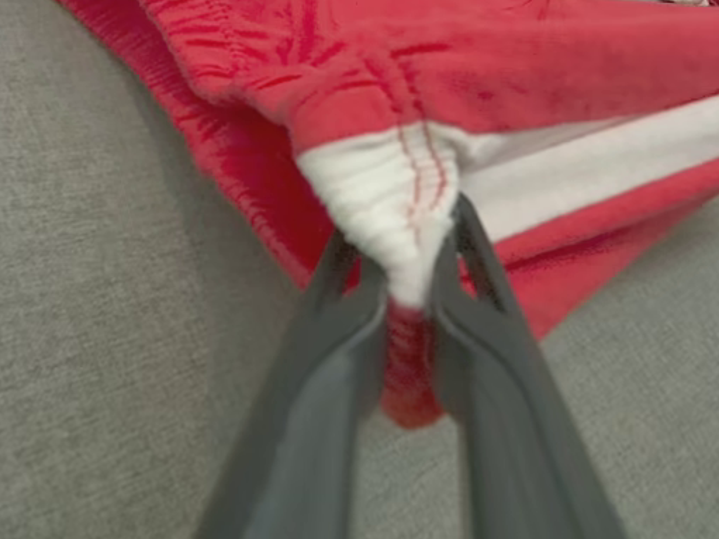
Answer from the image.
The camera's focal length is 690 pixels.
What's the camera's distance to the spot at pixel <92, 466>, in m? 0.14 meters
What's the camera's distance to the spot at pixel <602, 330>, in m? 0.22 meters
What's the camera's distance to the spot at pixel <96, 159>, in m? 0.17 meters
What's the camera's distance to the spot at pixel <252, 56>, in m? 0.16 meters
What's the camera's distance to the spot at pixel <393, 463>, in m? 0.17 meters
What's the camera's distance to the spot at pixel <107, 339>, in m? 0.15 meters
